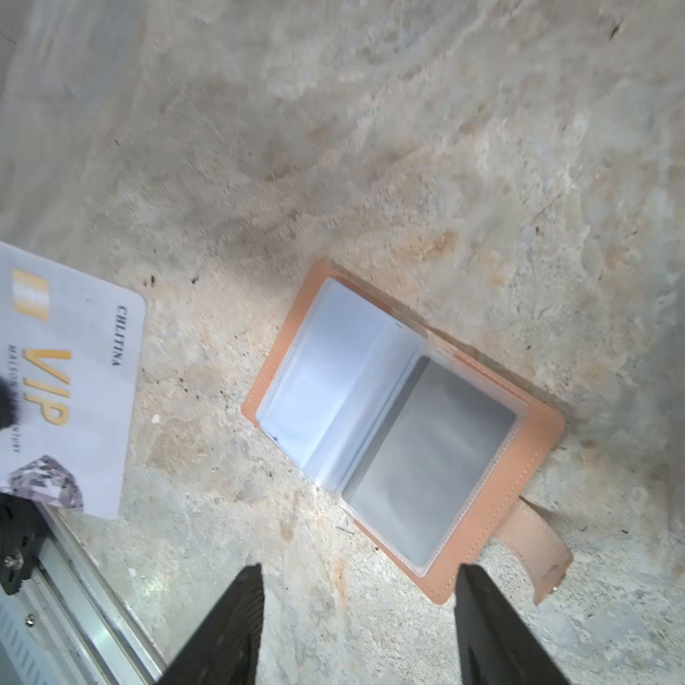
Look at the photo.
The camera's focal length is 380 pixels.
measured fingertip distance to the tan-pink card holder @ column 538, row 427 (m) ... 0.124
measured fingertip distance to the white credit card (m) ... 0.121
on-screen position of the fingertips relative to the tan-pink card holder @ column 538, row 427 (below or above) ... below
